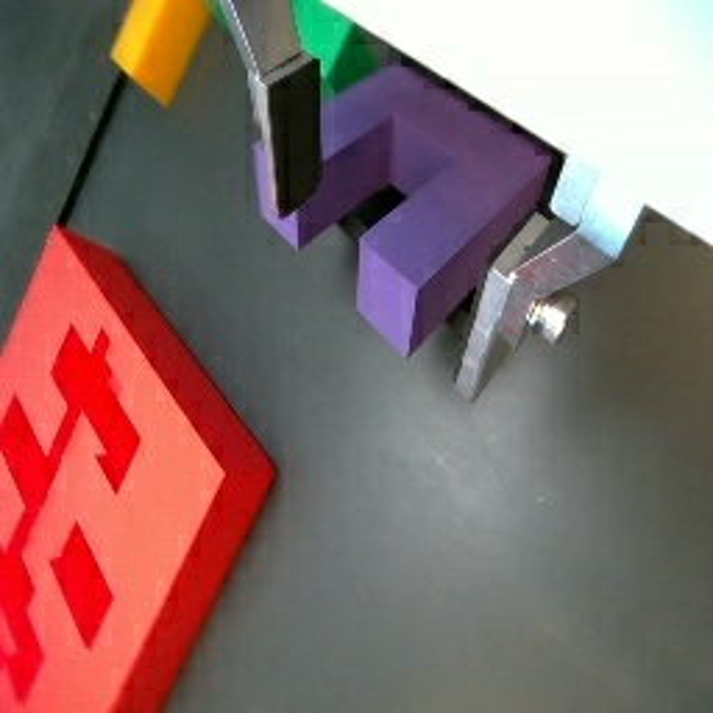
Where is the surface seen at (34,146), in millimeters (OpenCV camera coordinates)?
(-291, -149, 401)

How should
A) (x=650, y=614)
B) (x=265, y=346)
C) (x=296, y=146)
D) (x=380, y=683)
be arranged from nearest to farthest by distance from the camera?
(x=296, y=146), (x=650, y=614), (x=380, y=683), (x=265, y=346)

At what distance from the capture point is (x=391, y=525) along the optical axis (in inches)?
9.82

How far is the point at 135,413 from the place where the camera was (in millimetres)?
275

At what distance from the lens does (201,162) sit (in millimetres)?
352

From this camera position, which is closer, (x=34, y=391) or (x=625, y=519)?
(x=625, y=519)

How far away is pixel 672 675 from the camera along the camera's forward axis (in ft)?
0.613

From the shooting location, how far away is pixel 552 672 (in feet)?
0.676

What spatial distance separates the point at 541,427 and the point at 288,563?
0.535 feet

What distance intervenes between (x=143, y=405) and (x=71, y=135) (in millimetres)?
260

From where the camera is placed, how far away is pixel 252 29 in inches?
5.39

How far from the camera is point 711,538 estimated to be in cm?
18.6

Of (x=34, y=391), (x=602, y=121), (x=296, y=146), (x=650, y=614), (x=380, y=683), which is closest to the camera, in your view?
(x=602, y=121)

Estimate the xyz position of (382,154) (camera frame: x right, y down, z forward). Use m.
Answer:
(0.018, -0.080, 0.226)

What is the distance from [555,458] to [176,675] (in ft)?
0.895

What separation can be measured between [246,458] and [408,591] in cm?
11.2

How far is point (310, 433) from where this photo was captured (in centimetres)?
27.9

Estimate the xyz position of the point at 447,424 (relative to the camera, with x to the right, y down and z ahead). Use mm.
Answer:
(55, 27, 242)

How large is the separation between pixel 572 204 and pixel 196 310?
291mm

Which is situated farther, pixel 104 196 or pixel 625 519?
pixel 104 196

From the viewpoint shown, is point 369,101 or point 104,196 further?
point 104,196

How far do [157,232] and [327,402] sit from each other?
0.200m

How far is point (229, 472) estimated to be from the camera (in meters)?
0.243
